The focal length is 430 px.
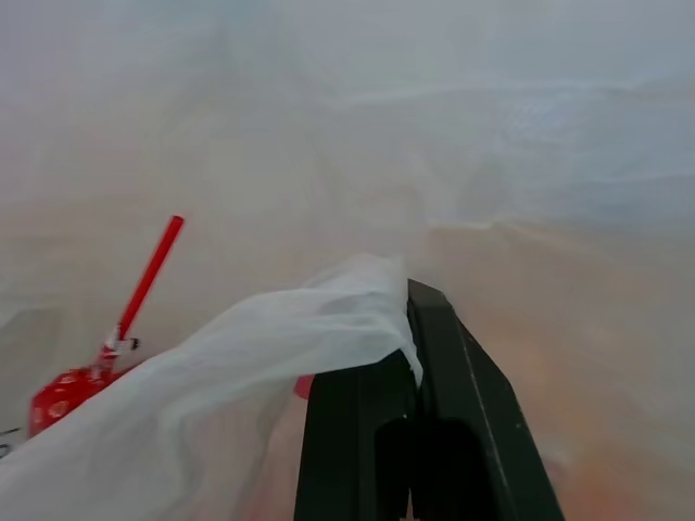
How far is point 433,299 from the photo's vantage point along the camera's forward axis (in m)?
0.078

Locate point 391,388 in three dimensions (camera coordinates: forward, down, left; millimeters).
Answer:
(63, 18, -6)

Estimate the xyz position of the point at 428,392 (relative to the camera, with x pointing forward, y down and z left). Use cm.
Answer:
(6.3, 1.9, -1.2)

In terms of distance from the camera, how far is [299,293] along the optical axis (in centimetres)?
7.9

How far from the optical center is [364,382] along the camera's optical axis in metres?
0.064

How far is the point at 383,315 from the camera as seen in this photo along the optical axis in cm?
7.2

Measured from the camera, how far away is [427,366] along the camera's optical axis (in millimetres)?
65

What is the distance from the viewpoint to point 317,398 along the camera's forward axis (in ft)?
0.208

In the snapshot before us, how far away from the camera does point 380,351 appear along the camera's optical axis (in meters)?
0.067

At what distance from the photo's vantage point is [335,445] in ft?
0.189

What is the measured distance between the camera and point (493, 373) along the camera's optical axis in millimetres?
66
